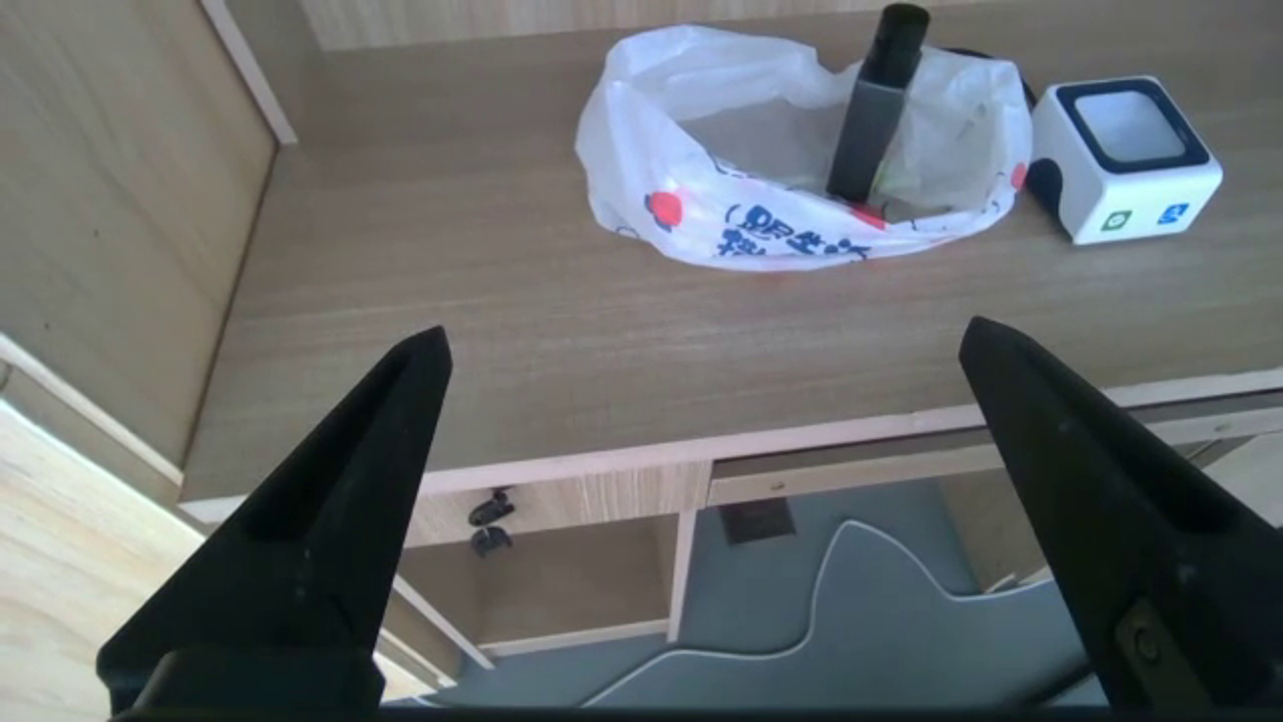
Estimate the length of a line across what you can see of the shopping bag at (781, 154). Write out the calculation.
Real size ≈ 30.3 cm
Opposite edges: (576, 134), (1023, 178)
Size in the image = √((1023 - 576)² + (178 - 134)²) = 449 px
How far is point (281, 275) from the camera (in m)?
0.463
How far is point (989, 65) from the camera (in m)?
0.469
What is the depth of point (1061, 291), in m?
0.465
